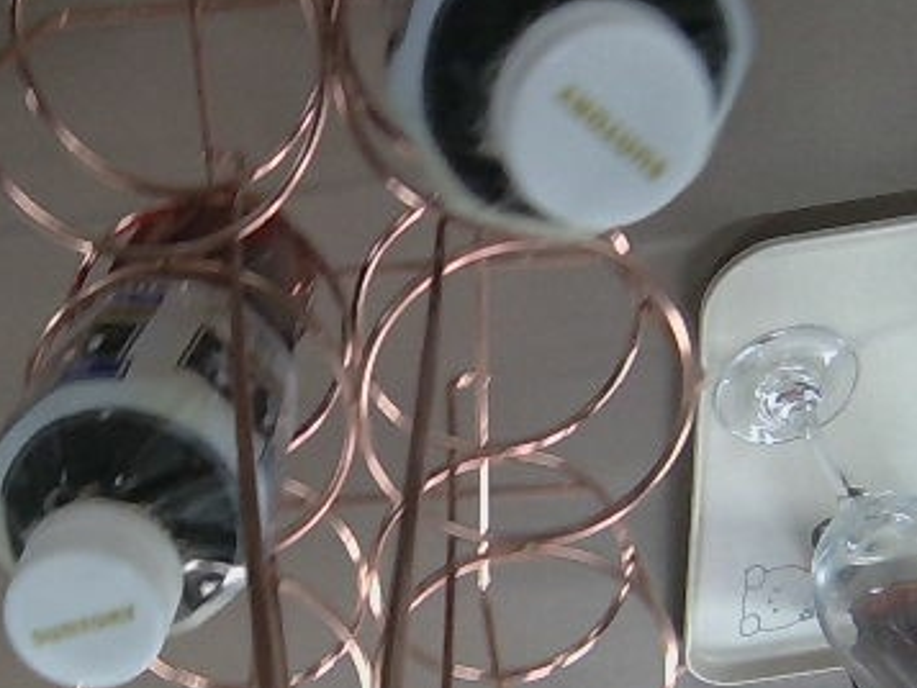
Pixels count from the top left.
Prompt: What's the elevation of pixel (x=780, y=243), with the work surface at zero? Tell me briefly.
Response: Its height is 0.0 inches.

